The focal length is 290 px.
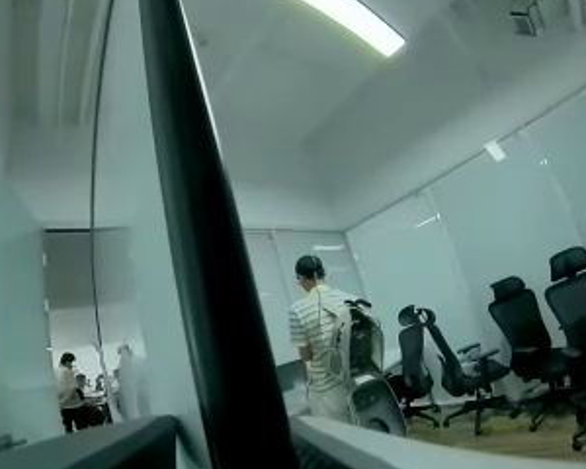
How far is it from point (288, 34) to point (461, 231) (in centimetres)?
239.5

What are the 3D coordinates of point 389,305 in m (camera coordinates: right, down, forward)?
(1.119, 0.788, 3.322)

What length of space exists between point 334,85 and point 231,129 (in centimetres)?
121.7

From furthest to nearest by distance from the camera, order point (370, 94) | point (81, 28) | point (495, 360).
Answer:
point (370, 94) → point (495, 360) → point (81, 28)

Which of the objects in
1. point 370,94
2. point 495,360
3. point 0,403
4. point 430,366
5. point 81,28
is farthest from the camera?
point 370,94

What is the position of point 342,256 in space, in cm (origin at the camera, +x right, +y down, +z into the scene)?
(59.0, 25.8, 352.2)

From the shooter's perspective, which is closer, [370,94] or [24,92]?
[24,92]

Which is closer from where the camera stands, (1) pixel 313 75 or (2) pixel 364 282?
(1) pixel 313 75

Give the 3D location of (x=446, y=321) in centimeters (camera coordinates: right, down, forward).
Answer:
(160.1, 84.7, 289.6)

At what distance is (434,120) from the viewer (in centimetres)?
300.1

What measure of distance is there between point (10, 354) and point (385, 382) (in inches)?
71.96

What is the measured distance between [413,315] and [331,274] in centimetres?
97.1

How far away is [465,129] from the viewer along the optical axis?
281.2 cm

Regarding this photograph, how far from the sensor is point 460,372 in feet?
7.339

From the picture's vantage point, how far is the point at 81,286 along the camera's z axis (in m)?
2.734

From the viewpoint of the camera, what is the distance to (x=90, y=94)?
1.920 m

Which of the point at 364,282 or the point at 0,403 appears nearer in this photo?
the point at 0,403

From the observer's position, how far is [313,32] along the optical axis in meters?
2.381

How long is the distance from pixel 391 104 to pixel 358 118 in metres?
0.431

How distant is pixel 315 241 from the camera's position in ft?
10.865

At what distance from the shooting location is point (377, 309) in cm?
341.0

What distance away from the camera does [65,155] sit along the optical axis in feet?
6.124

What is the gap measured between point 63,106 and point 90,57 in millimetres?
559
